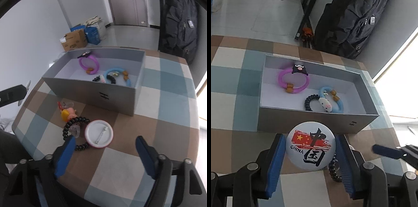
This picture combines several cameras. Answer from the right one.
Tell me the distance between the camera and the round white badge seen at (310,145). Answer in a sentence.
It's 10.8cm away.
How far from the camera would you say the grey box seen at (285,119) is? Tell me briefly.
Around 17.8cm.
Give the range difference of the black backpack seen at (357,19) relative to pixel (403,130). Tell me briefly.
Something like -62.5cm.
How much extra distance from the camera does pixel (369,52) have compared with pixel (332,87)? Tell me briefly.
by 26.1cm
